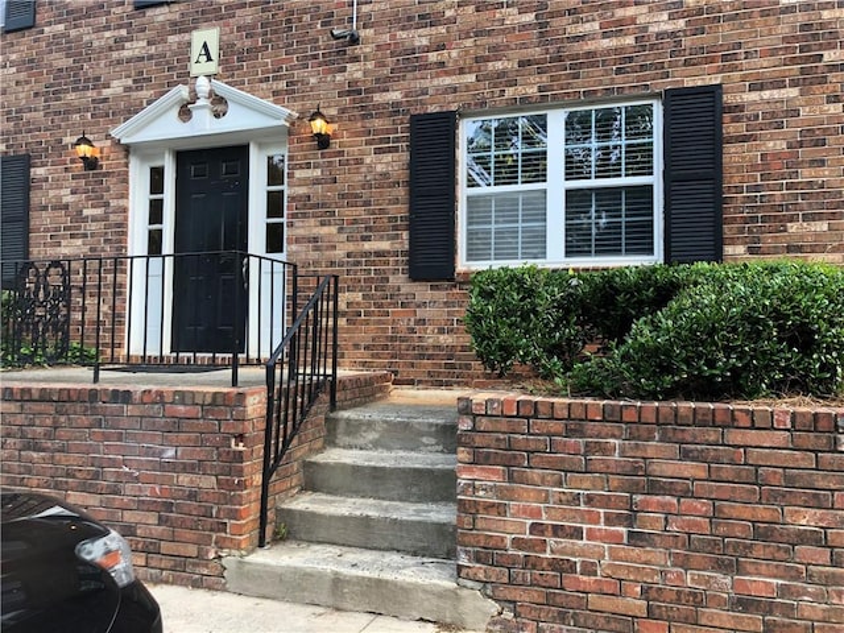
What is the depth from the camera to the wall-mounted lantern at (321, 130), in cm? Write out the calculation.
Edges: (313, 110), (328, 147)
Real size across the view ≈ 35.6 cm
Size in pixels = √((328 - 313)² + (147 - 110)²) = 40 px
Focal length ≈ 640 px
Distance from the camera = focal length × real size / size in pixels = 640 × 35.6 / 40 = 569.6 cm
